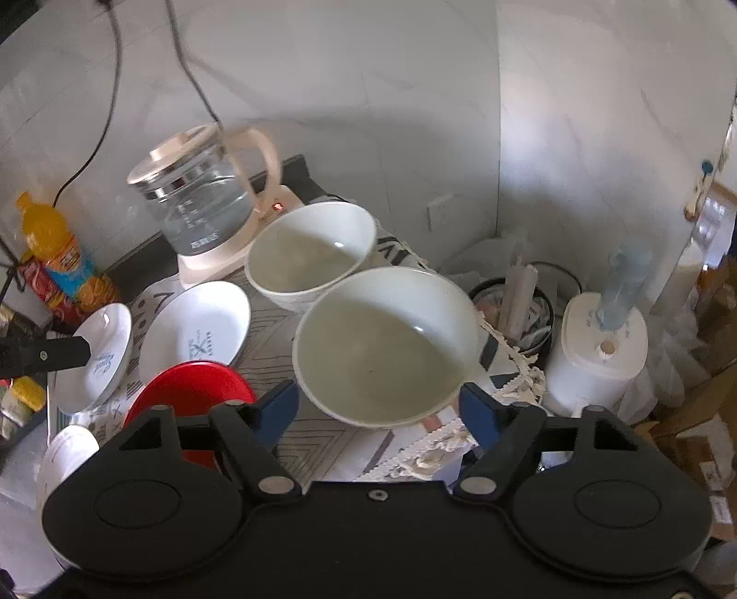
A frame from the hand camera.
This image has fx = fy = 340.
Measured from the camera, the point at 564,256 sits behind the point at 342,226 by forty-eight centimetres.
The distance from the camera to the point at 116,322 is forty-six centimetres.
When the point at 352,115 and the point at 153,126 are compared by distance to the camera, the closer is the point at 153,126.
Looking through the camera, the point at 290,53 is about forty-eight centimetres away.
